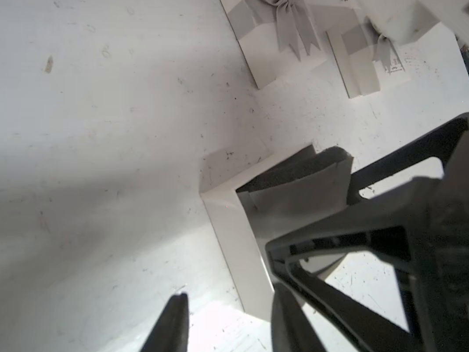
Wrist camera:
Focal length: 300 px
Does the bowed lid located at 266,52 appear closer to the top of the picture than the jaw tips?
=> Yes.
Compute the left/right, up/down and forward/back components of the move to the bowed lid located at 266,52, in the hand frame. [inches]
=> Right: 1.0 inches; up: 1.7 inches; forward: 5.8 inches.
